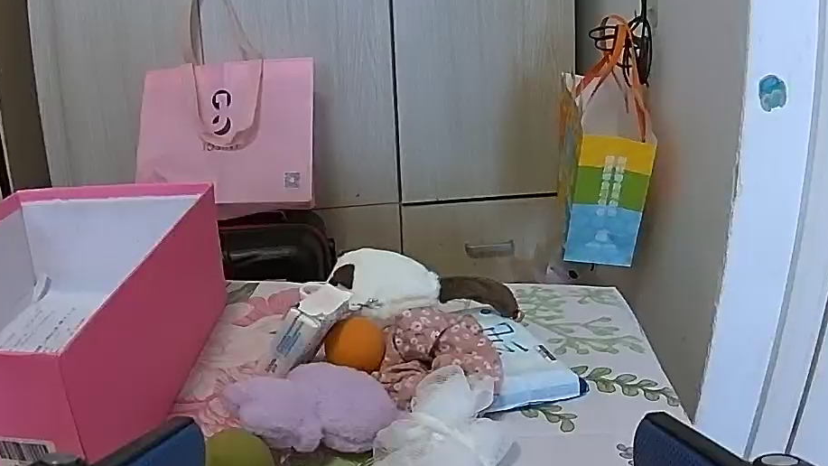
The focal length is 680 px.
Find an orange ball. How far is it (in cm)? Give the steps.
Location: (353, 345)
Edge pixels: (327, 334), (385, 349)
Apparent span = √((385 − 327)² + (349 − 334)²) = 60 px
Physical span ≈ 3.9 cm
Distance from the camera = focal length × physical span ÷ apparent span = 680 × 3.9 ÷ 60 = 44.2 cm
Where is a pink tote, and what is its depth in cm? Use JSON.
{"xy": [233, 125], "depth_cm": 109.1}
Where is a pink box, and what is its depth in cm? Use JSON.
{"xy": [57, 321], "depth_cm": 53.6}
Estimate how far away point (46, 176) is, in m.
1.26
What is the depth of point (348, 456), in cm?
38.8
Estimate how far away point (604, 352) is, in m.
0.49
